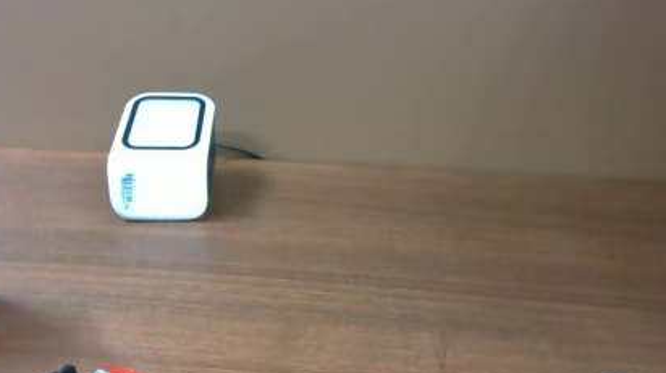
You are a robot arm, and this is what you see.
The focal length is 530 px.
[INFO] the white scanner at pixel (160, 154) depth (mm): 476
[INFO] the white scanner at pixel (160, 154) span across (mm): 92
